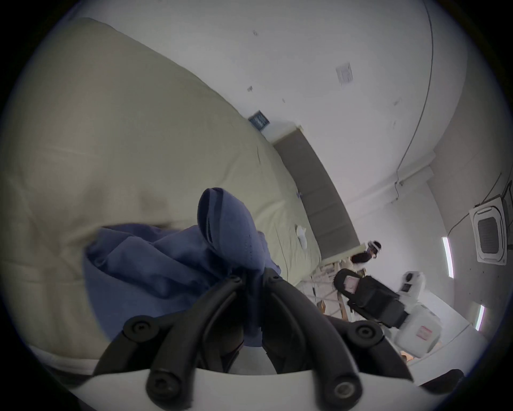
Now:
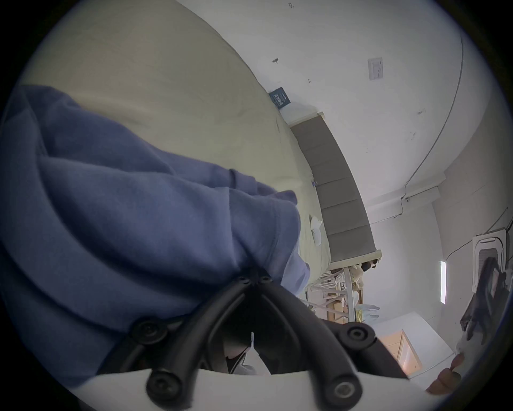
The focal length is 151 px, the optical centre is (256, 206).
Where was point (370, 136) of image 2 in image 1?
[350, 135]
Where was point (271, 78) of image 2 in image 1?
[248, 105]
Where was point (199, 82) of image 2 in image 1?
[196, 166]
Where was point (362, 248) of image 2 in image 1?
[347, 244]
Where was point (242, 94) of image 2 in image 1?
[225, 150]
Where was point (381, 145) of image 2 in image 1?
[363, 141]
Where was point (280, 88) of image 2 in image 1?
[259, 112]
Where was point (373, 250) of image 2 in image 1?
[358, 244]
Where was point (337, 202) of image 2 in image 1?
[320, 208]
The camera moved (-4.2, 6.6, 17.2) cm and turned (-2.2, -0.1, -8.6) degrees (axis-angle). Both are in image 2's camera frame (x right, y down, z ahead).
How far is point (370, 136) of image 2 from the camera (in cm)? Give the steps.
Same point in image 1: (350, 135)
Lens distortion: too large to triangulate
Depth ≈ 140.2 cm
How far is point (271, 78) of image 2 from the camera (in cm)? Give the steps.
Same point in image 1: (248, 105)
Lens distortion: too large to triangulate
Depth ≈ 82.8 cm
